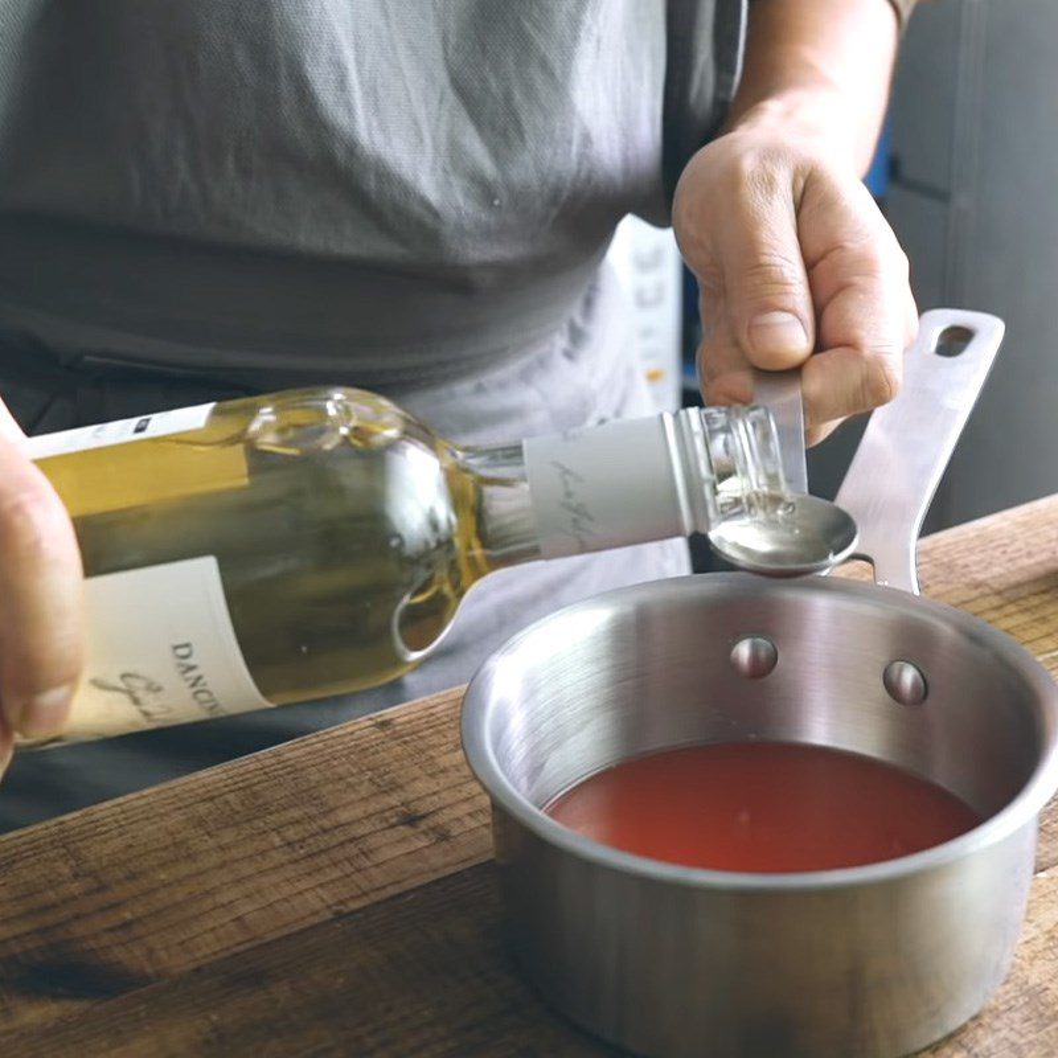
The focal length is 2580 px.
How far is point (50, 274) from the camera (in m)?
0.849
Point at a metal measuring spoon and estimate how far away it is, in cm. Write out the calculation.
Pixel: (791, 516)
Endpoints: (783, 373), (788, 574)
Span in the image = √((788 − 783)² + (574 − 373)²) = 201 px
Real span ≈ 5.6 cm
Distance = focal length × real span ÷ span in the image = 2580 × 5.6 ÷ 201 = 71.9 cm
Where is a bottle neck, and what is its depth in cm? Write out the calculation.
Pixel: (620, 484)
Endpoints: (475, 513), (776, 452)
Span in the image = √((776 − 475)² + (513 − 452)²) = 307 px
Real span ≈ 7.7 cm
Distance = focal length × real span ÷ span in the image = 2580 × 7.7 ÷ 307 = 64.7 cm
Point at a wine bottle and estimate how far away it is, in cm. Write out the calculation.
Pixel: (347, 536)
Endpoints: (87, 589), (775, 451)
Span in the image = √((775 − 87)² + (589 − 451)²) = 702 px
Real span ≈ 18.0 cm
Distance = focal length × real span ÷ span in the image = 2580 × 18.0 ÷ 702 = 66.2 cm
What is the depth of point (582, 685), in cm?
71.7
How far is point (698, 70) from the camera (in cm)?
94.5
